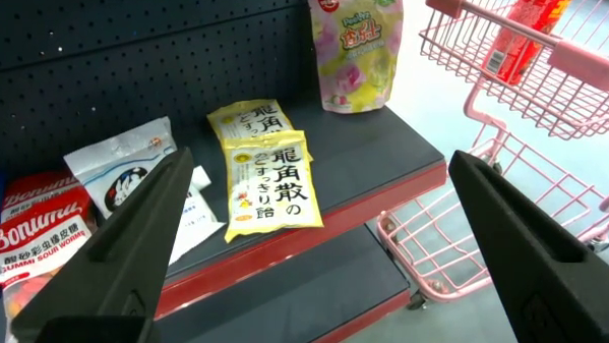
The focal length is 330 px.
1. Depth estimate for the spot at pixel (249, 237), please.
44.3 cm
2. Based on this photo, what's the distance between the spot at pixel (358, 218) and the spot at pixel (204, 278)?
24.0 cm
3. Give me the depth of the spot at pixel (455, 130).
145.6 cm
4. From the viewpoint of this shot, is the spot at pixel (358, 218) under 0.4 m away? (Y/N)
N
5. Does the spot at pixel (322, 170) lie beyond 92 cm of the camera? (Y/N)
N
